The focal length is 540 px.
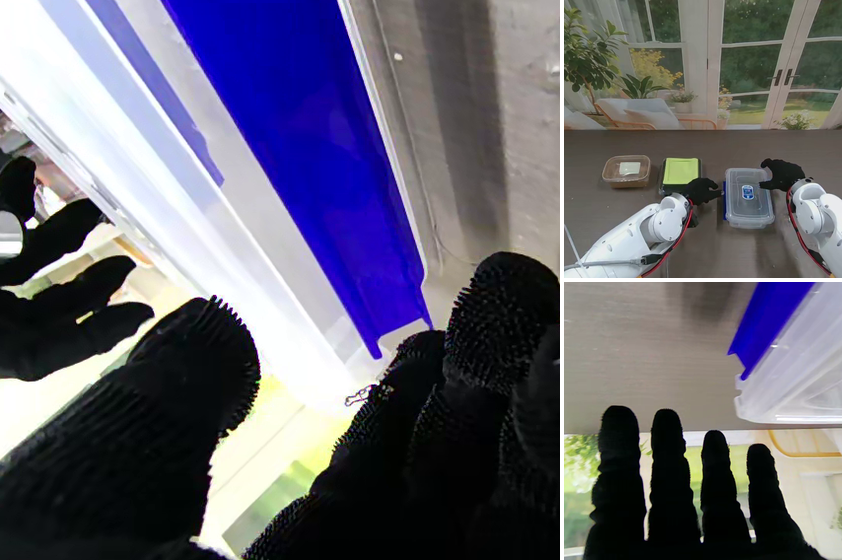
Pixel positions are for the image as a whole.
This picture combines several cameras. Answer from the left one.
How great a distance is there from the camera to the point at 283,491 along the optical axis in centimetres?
51.4

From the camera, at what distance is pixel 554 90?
102mm

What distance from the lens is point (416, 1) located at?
11.7cm

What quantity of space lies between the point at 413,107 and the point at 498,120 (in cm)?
3.1

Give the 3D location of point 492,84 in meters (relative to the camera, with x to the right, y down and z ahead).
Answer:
(0.048, -0.044, 0.115)

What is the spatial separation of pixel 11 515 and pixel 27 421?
0.75 metres

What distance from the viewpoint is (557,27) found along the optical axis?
9.1 cm

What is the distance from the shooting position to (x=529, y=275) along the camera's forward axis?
8.8 cm

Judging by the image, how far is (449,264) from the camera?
0.20m

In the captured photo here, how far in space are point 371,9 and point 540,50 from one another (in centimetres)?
4.9

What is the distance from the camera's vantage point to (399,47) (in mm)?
135

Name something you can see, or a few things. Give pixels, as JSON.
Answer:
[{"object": "blue side latch", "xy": [276, 106]}]

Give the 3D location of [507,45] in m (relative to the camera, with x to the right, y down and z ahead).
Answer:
(0.046, -0.048, 0.104)

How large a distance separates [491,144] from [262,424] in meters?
0.48

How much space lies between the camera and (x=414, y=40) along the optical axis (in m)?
0.13
